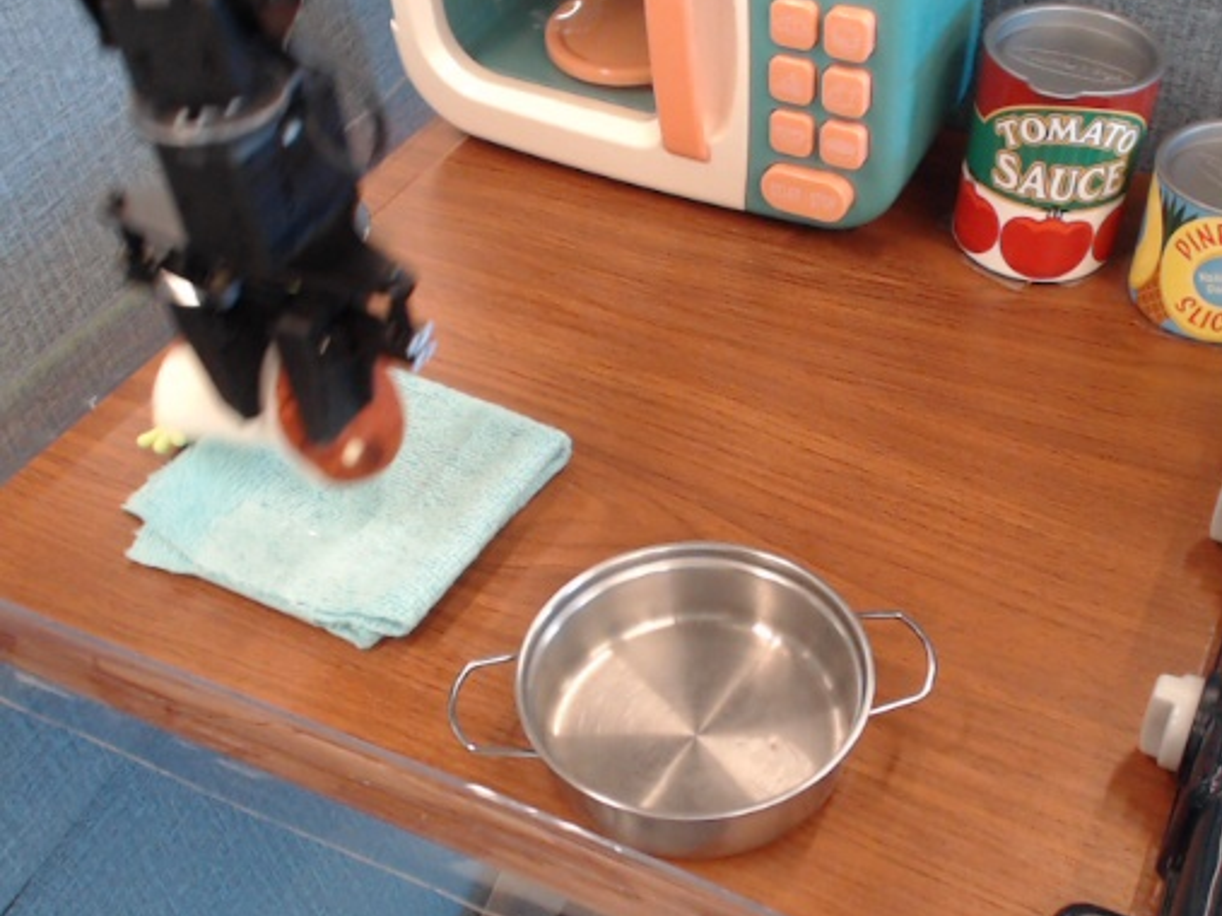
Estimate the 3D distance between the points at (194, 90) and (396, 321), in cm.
7.8
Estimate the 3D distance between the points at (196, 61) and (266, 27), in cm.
1.9
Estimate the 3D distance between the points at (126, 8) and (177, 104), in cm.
2.6
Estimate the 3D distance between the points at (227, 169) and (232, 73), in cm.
2.6
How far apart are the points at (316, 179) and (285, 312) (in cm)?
3.9
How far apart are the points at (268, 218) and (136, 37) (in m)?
0.06
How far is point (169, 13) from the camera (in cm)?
35.6
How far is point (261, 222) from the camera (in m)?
0.40
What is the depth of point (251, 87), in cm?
37.6
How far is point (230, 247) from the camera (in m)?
0.40
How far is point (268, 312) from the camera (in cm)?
42.6
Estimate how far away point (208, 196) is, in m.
0.39
